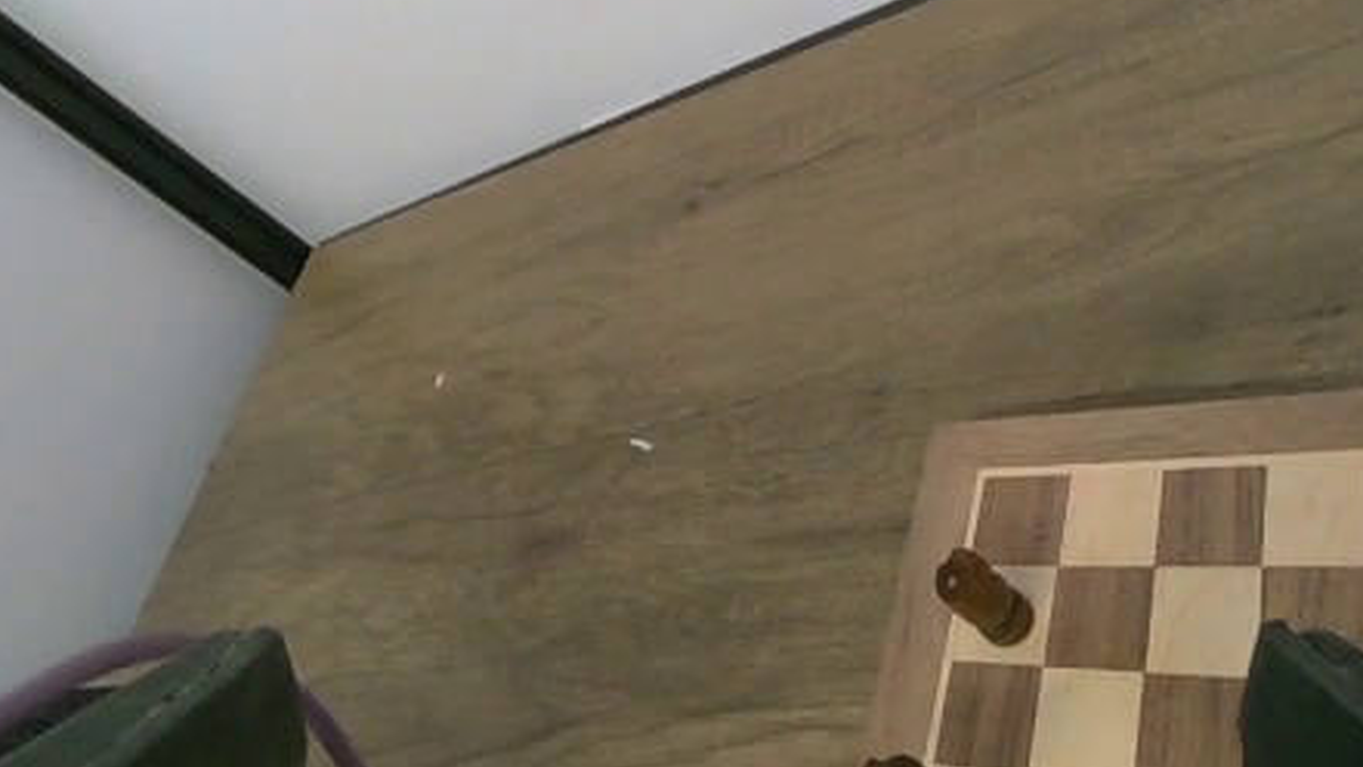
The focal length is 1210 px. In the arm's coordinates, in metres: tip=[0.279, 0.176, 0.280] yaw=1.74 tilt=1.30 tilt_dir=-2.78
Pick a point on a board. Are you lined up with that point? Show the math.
Board: at (1216, 617)
Going straight down, the gripper lands: below the image
Offset right in the image ≈ -0.015 m
Offset up in the image ≈ 0.123 m
Image right, in the arm's axes = (cos(yaw), sin(yaw)) = (cos(1.74), sin(1.74)) = (-0.168, 0.986)
Image up, in the arm's axes = (-sin(yaw), cos(yaw)) = (-0.986, -0.168)
Move = offset right · image right + offset up · image up = -0.015 · (-0.168, 0.986) + 0.123 · (-0.986, -0.168) = (-0.119, -0.035) m
Goal = tip + move = (0.279, 0.176) + (-0.119, -0.035) = (0.160, 0.141) m
Length of the move = √((-0.119)² + (-0.035)²) = 0.124 m
Lined up (within 0.02 m)? 0.124 ≥ 0.02, so no
